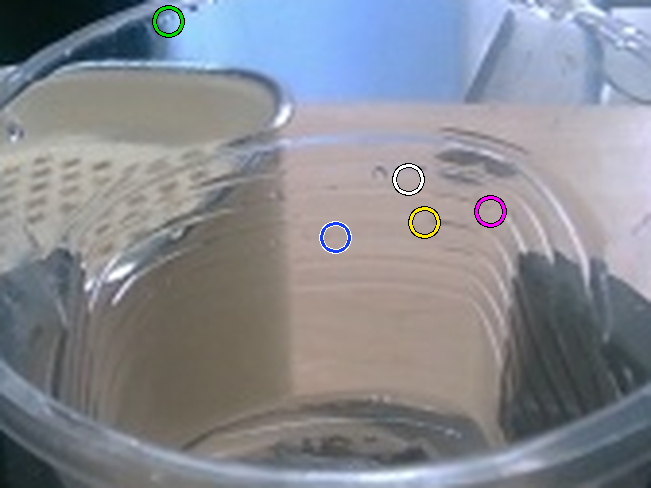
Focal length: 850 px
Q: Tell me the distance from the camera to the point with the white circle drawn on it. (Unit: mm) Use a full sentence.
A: The range from the camera to the point with the white circle drawn on it is 135 mm.
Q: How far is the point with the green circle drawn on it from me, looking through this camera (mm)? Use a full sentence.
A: From the look of it, the point with the green circle drawn on it is 106 mm from the camera.
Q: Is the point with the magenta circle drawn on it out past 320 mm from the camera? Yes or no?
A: no
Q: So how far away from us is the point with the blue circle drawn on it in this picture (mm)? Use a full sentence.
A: From the look of it, the point with the blue circle drawn on it is 147 mm from the camera.
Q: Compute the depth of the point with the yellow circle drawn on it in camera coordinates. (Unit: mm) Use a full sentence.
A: From the viewpoint of this photo, the point with the yellow circle drawn on it is 140 mm away.
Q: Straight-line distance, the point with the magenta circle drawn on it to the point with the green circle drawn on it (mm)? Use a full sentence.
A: The actual distance between the point with the magenta circle drawn on it and the point with the green circle drawn on it is close to 54 mm.
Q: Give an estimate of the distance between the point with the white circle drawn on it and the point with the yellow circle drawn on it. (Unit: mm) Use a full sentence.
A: Going straight from the point with the white circle drawn on it to the point with the yellow circle drawn on it covers 9 mm.
